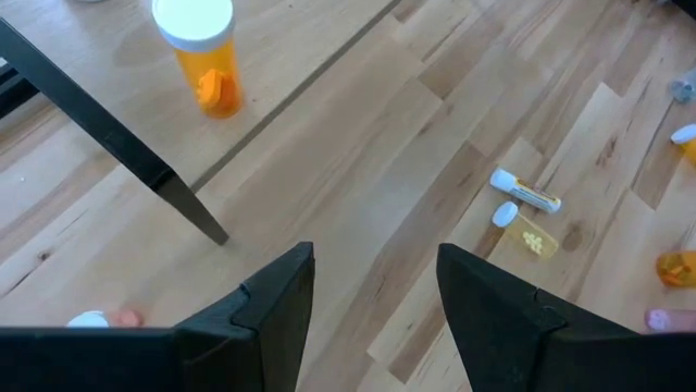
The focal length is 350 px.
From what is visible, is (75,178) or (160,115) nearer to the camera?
(160,115)

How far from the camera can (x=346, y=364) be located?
0.300 meters

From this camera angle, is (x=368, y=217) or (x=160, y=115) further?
(x=368, y=217)

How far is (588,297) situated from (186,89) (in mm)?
403

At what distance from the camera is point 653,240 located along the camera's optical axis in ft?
1.267

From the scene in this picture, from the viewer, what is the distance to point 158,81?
0.572 feet

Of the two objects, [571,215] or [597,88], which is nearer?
[571,215]

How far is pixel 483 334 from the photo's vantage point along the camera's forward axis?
77 millimetres

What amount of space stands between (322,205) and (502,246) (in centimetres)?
18.5

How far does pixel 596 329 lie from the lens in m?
0.058

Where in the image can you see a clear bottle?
(535, 235)

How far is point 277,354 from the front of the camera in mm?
69

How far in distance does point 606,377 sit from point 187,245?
1.001 ft

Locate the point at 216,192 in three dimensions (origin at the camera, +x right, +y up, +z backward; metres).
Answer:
(-0.118, 0.006, -0.312)

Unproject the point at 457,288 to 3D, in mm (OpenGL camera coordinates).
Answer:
(28, -23, -90)

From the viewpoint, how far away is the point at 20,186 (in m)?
0.283

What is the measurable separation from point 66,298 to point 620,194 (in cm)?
54.6

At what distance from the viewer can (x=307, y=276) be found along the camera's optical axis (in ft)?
0.302
